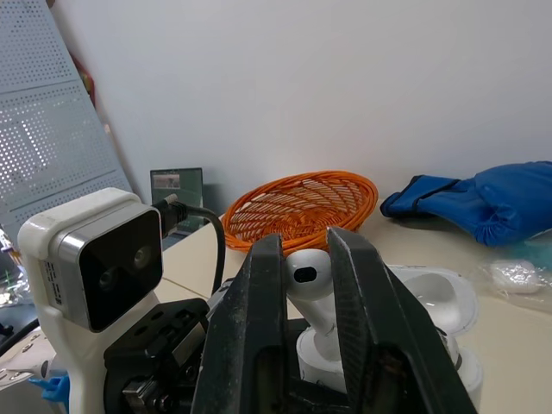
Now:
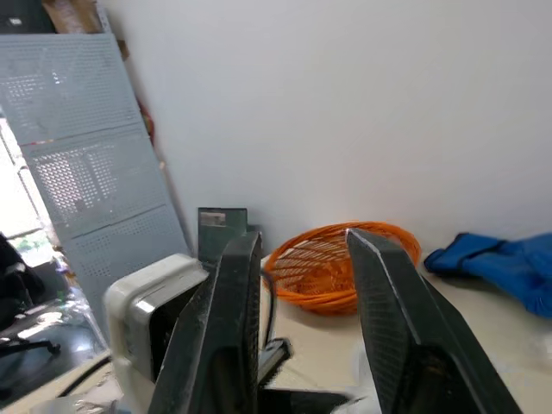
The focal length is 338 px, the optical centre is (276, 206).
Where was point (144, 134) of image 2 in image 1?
[83, 92]
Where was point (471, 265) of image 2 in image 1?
[426, 204]
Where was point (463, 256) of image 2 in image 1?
[418, 197]
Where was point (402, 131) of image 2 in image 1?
[357, 73]
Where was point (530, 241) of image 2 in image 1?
[480, 176]
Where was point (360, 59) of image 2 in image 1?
out of view
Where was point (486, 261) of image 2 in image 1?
[440, 199]
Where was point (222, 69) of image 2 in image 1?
[164, 13]
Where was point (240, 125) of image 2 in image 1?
[188, 77]
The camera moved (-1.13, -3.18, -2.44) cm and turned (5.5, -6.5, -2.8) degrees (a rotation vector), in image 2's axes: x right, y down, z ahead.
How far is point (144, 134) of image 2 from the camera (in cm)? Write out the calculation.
Match in image 1: (83, 92)
Lens distortion: small
With the camera's turn undone = (83, 92) rotated by (-5.5, 6.5, 2.8) degrees = (140, 125)
Parallax in y = 125 - 134 = -9 px, too small to triangulate
Depth ~ 138.2 cm
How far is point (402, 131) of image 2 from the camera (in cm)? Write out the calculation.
Match in image 1: (357, 73)
Lens distortion: small
With the camera's turn undone = (357, 73) rotated by (-5.5, 6.5, 2.8) degrees = (401, 110)
Parallax in y = 110 - 131 = -21 px
Pixels from centre = 110 - 206 = -96 px
Depth = (focal length * move down - pixels from centre * move ahead) / parallax = (338 * (-3.18) - (-96) * (-2.44)) / (-21) = (-1074.84 - 234.24) / (-21) = -1309.08 / (-21) = 62.3 cm
